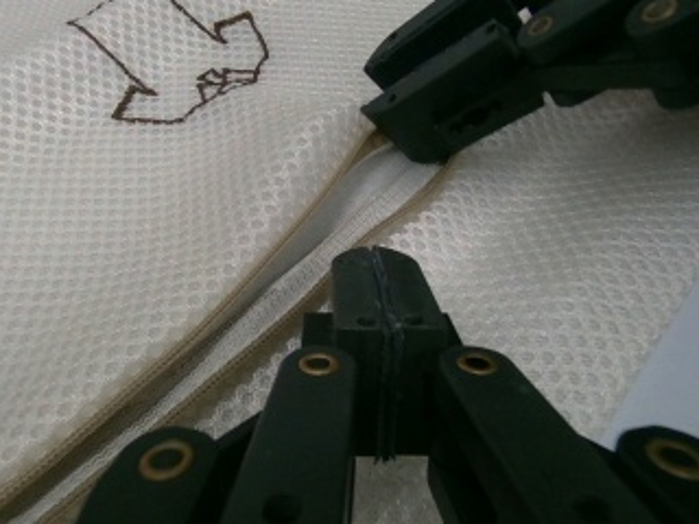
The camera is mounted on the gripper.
Would point (409, 191) be farther from the viewpoint than point (36, 429)?
(A) Yes
(B) No

A

Please verify whether the lens is less than 200mm from point (499, 276).
(A) Yes
(B) No

A

As seen in the photo, which lies farther from the camera: point (282, 97) or point (46, 348)?
(A) point (282, 97)
(B) point (46, 348)

A

